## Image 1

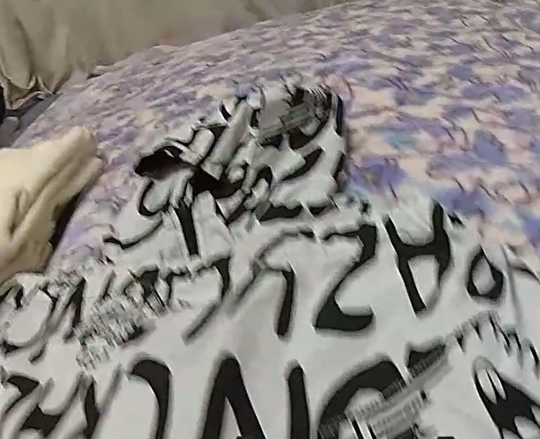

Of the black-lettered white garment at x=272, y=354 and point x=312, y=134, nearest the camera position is the black-lettered white garment at x=272, y=354.
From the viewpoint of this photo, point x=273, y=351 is 27 cm away.
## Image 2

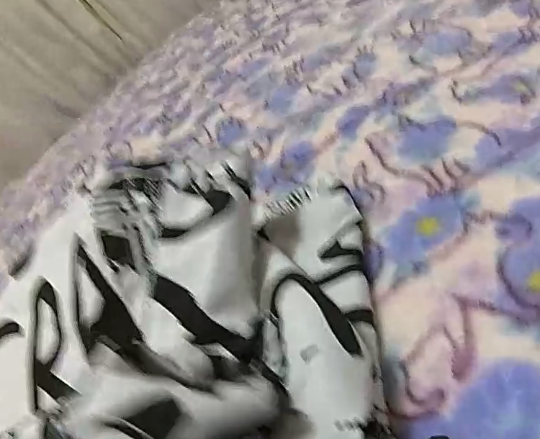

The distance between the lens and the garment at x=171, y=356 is 19 cm.
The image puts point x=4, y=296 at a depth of 28 cm.
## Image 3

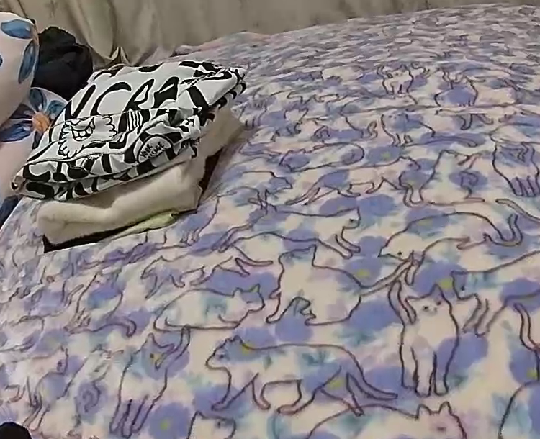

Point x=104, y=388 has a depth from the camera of 37 cm.
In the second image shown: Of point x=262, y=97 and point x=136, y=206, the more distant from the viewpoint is point x=262, y=97.
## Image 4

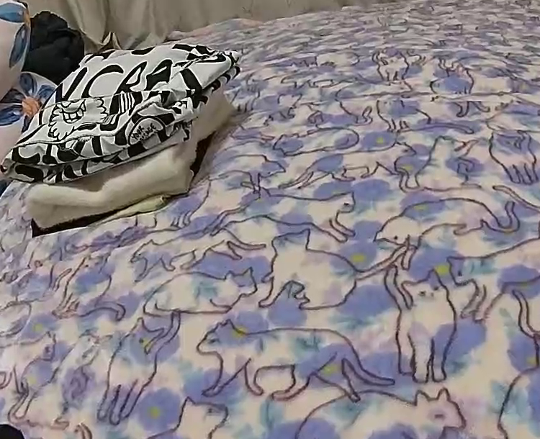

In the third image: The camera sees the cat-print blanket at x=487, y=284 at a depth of 34 cm.
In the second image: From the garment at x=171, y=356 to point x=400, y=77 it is 29 cm.
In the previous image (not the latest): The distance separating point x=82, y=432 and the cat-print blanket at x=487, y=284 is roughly 37 cm.
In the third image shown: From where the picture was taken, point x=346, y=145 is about 59 cm away.
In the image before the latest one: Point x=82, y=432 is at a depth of 33 cm.
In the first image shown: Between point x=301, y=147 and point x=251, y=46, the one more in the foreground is point x=301, y=147.
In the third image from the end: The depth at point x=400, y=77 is 36 cm.
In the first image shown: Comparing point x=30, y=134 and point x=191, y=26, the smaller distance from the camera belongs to point x=30, y=134.
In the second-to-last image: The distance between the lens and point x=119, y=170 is 55 cm.
